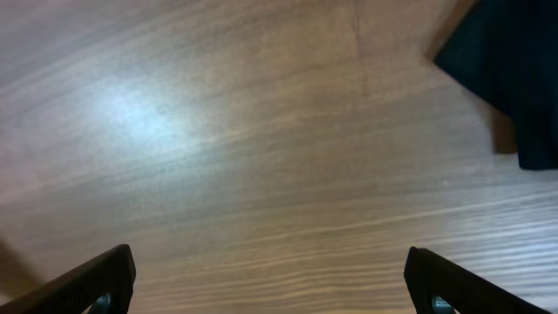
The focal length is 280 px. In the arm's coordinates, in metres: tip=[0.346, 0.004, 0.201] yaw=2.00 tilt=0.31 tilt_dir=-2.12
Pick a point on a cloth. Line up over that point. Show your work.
Cloth: pixel (497, 56)
Where the gripper would land: (312, 155)
Gap right in the picture ≈ 0.151 m
Gap up in the picture ≈ 0.092 m
Picture right, in the arm's axes = (cos(yaw), sin(yaw)) = (cos(2.00), sin(2.00)) = (-0.416, 0.909)
Picture up, in the arm's axes = (-sin(yaw), cos(yaw)) = (-0.909, -0.416)
Move = gap right · picture right + gap up · picture up = 0.151 · (-0.416, 0.909) + 0.092 · (-0.909, -0.416) = (-0.146, 0.099) m
Goal = tip + move = (0.346, 0.004) + (-0.146, 0.099) = (0.200, 0.103) m
Length of the move = √((-0.146)² + 0.099²) = 0.176 m
Lined up already (within 0.02 m)? 0.176 ≥ 0.02, so no
